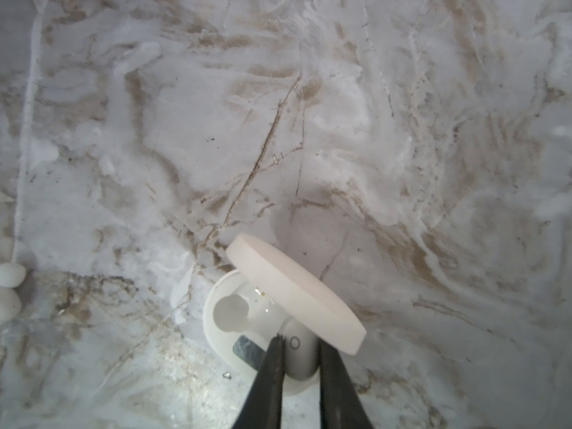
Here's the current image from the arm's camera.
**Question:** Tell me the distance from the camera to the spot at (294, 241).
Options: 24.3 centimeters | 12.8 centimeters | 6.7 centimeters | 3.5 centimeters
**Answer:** 12.8 centimeters

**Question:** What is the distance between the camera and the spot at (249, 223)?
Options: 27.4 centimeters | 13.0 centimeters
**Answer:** 13.0 centimeters

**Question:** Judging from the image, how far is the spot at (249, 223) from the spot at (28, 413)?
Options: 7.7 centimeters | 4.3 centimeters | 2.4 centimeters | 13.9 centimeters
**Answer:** 13.9 centimeters

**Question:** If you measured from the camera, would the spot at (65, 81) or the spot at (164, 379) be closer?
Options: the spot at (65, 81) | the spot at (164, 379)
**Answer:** the spot at (164, 379)

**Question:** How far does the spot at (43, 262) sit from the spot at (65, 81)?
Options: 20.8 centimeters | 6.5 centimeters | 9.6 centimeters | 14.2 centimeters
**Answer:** 9.6 centimeters

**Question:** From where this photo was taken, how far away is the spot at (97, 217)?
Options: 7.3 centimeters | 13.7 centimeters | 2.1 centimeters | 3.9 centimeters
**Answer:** 13.7 centimeters

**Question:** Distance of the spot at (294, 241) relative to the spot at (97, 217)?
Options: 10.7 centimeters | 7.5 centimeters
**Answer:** 10.7 centimeters

